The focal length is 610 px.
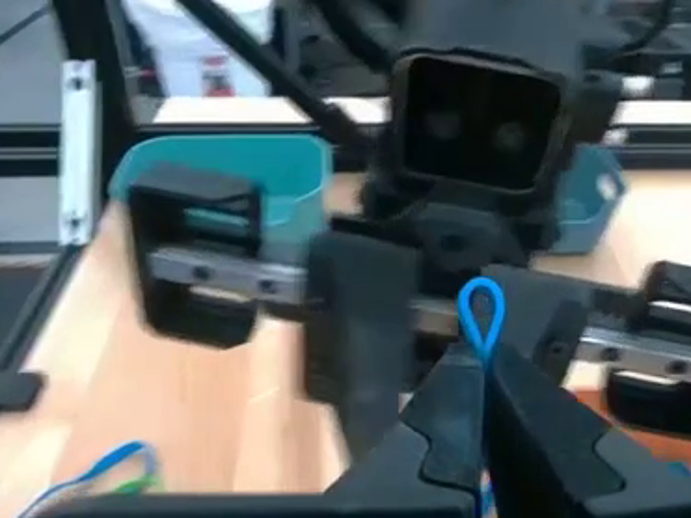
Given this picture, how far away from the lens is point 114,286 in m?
0.46

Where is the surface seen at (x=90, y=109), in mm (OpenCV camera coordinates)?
(-203, -121, 519)

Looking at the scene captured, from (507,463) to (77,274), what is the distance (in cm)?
44.5

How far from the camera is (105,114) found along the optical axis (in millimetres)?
542

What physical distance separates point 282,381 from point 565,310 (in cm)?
26.0

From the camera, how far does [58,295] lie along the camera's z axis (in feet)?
1.49

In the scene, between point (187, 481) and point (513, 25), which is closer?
point (513, 25)

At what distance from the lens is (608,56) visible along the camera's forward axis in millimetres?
152

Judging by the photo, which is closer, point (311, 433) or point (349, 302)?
point (349, 302)

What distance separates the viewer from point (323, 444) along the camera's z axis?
1.123 ft

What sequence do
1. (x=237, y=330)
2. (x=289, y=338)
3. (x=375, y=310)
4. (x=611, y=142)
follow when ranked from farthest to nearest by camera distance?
(x=611, y=142), (x=289, y=338), (x=237, y=330), (x=375, y=310)

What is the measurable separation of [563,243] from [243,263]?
1.153ft

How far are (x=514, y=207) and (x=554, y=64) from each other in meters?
0.04

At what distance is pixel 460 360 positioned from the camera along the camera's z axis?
93 mm

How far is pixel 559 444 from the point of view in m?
0.07

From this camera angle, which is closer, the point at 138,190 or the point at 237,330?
the point at 138,190

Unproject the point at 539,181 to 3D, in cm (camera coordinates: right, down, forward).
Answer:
(5.5, -2.2, 16.7)

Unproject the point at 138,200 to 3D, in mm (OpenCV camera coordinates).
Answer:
(-55, -16, 173)

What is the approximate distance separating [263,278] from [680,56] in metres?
2.26

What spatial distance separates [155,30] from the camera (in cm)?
208.9

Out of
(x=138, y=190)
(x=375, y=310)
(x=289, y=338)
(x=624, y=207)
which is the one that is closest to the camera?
(x=375, y=310)

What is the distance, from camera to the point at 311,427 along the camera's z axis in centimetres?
35.2
